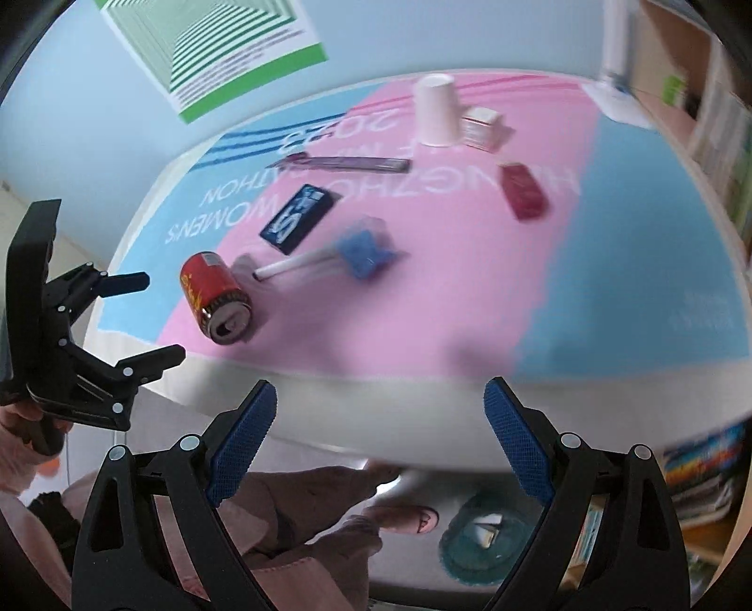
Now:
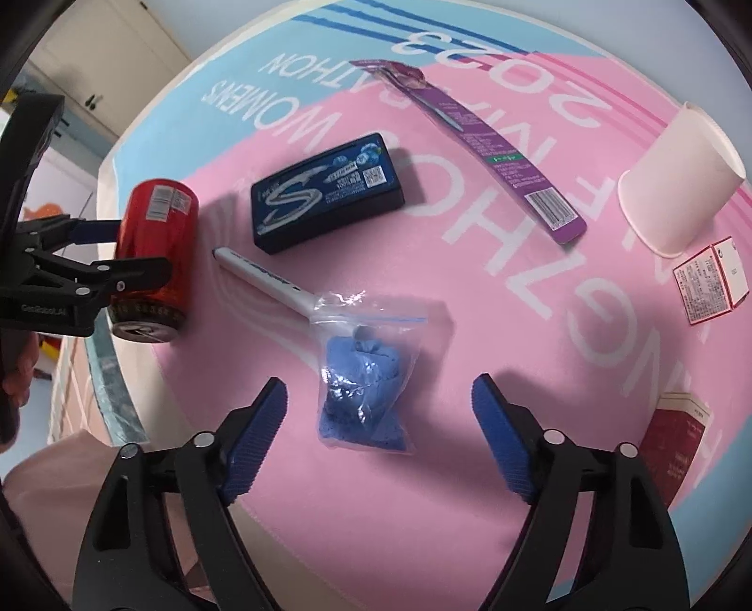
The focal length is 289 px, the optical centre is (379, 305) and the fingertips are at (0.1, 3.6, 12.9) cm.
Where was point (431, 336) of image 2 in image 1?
[378, 228]
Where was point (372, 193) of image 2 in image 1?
[320, 200]
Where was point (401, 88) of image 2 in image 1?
[299, 166]
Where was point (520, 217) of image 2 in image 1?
[382, 176]
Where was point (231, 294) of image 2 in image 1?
[275, 285]
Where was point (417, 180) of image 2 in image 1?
[333, 192]
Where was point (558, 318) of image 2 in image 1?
[422, 191]
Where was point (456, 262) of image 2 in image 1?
[368, 203]
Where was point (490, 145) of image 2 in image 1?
[354, 162]
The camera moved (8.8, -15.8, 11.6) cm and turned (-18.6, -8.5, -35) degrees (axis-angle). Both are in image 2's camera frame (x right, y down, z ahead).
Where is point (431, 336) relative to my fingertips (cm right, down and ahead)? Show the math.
Same point in image 1: (378, 228)
Lens distortion: small
Without the rotation = (378, 228) rotated by (18.6, 8.5, 35) degrees = (506, 148)
Shift in y = 148 - 336 = -188 px
Pixels from centre = 148 - 305 = -157 px
Depth = (focal length * move down - pixels from centre * move ahead) / shift = (289 * (-15.8) - (-157) * 11.6) / (-188) = (-4566.2 - (-1821.2)) / (-188) = -2745 / (-188) = 14.6 cm
Right of the camera = (x - centre x) * depth / focal length = (431 - 379) * 14.6 / 289 = 2.6 cm
Down from the camera = (y - centre y) * depth / focal length = (336 - 305) * 14.6 / 289 = 1.6 cm
Offset = (right, down, depth) - fingertips = (2.6, 1.6, 14.6) - (0.1, 3.6, 12.9) = (2.5, -2.0, 1.7) cm
Would the fingertips close on that exact spot? no
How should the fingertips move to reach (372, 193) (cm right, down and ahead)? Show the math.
Same point in image 1: (320, 200)
Lens distortion: too large to triangulate
Depth: about 14.4 cm
Right of the camera: about -0.4 cm
Down from the camera: about -5.9 cm
Offset = (right, down, depth) - fingertips = (-0.4, -5.9, 14.4) - (0.1, 3.6, 12.9) = (-0.5, -9.5, 1.5) cm
Would the fingertips close on that exact spot? no
